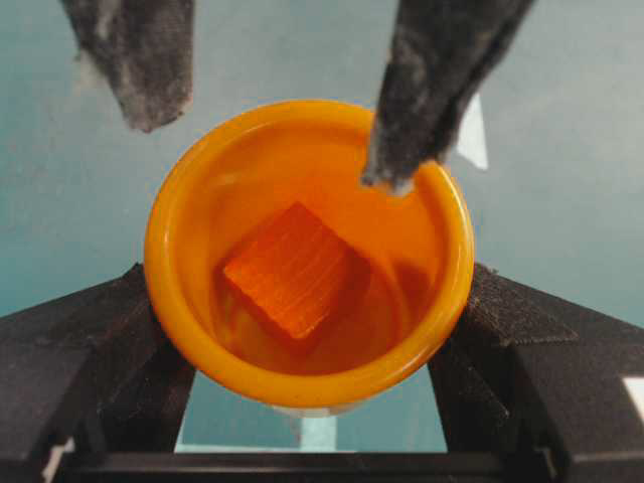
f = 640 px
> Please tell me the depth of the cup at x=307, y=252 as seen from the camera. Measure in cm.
From the lens, the cup at x=307, y=252 is about 14.0 centimeters away.
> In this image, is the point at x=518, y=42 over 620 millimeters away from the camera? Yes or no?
no
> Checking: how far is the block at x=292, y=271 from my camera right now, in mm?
From the lens, the block at x=292, y=271 is about 138 millimeters away.
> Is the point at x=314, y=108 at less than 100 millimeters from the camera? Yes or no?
no
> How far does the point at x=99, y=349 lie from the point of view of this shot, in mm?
Relative to the camera, the point at x=99, y=349 sits at a depth of 93 millimeters.
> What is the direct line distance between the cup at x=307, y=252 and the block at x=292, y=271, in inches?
In the real scene, the cup at x=307, y=252 and the block at x=292, y=271 are separated by 0.2 inches, point to point.
